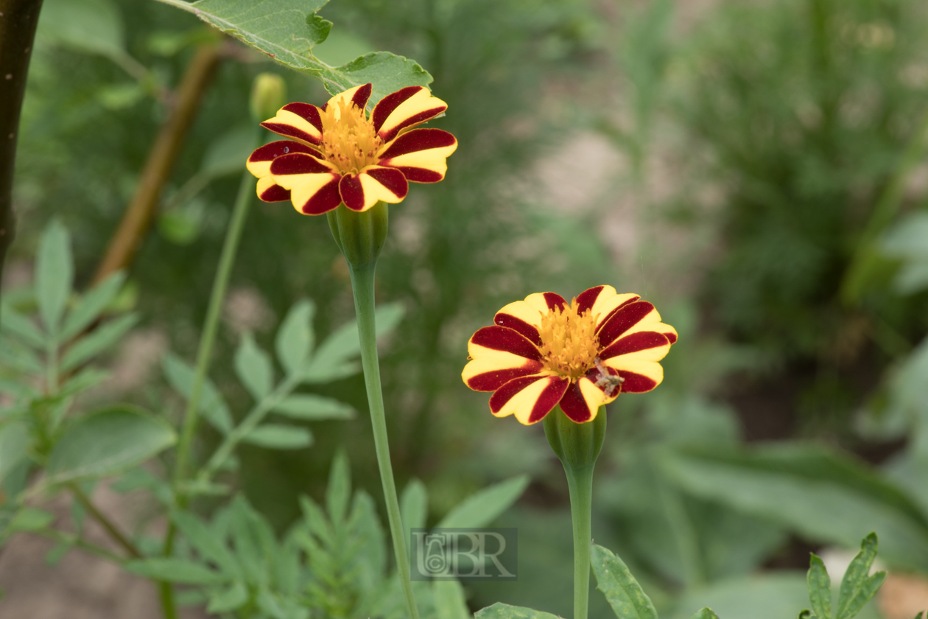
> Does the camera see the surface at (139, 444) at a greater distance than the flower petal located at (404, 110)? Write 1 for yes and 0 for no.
1
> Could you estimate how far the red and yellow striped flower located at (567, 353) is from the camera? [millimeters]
210 mm, roughly.
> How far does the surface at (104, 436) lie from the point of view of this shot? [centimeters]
30.2 cm from the camera.
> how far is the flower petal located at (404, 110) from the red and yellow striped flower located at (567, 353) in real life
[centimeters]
roughly 5.4 cm
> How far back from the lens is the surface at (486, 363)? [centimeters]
The surface at (486, 363) sits about 20.9 cm away.
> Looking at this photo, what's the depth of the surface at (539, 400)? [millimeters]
It's about 200 mm away.
